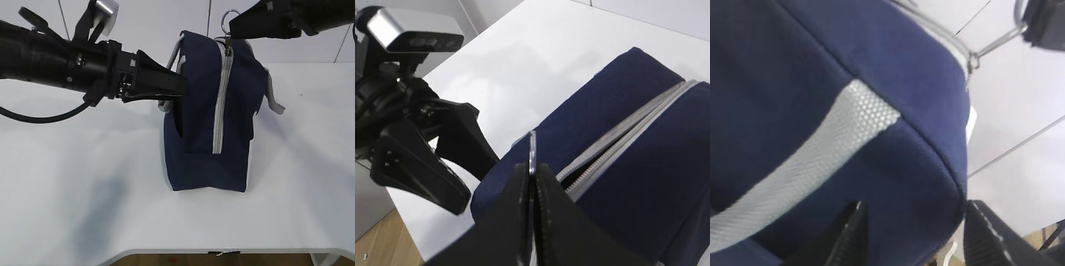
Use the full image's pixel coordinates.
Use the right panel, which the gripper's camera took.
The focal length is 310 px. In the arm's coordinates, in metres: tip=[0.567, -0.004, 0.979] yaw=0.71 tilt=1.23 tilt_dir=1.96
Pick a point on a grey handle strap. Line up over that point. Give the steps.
Grey handle strap: at (804, 163)
Spot straight below the gripper: (917, 222)
Error right in the image ~ -0.043 m
Error up in the image ~ 0.017 m
Image right, in the arm's axes = (cos(yaw), sin(yaw)) = (cos(0.71), sin(0.71)) = (0.758, 0.652)
Image up, in the arm's axes = (-sin(yaw), cos(yaw)) = (-0.652, 0.758)
Move = error right * image right + error up * image up = -0.043 * (0.758, 0.652) + 0.017 * (-0.652, 0.758) = (-0.044, -0.015) m
Target = tip + move = (0.567, -0.004) + (-0.044, -0.015) = (0.523, -0.019) m
Length of the move = sqrt((-0.044)**2 + (-0.015)**2) = 0.046 m
Lined up before the move (within 0.02 m)? 0.046 >= 0.02, so no
